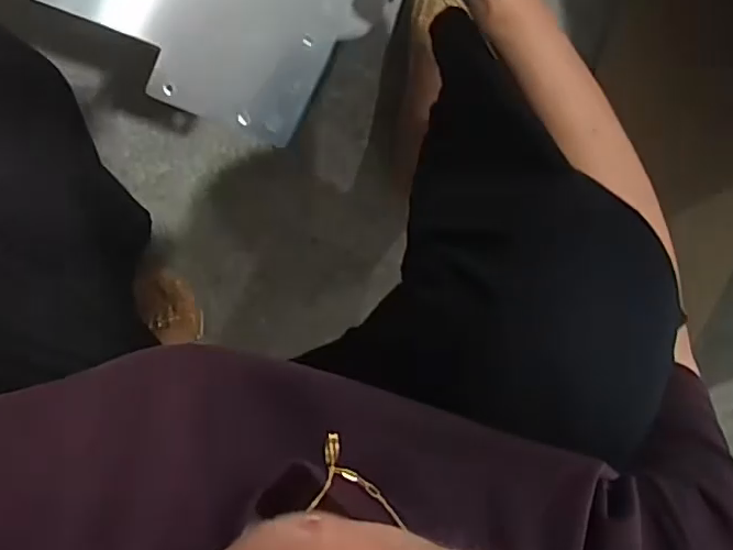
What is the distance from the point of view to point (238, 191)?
697 mm

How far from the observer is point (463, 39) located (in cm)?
42.9

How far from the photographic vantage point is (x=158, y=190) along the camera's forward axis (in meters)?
0.689

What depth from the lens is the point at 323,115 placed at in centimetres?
66.5

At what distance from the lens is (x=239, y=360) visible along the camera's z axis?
0.273 metres

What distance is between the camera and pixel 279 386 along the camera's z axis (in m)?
0.259

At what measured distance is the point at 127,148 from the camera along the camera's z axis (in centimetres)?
66.4

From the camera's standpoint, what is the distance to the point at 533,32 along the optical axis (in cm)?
39.5

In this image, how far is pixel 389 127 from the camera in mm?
661
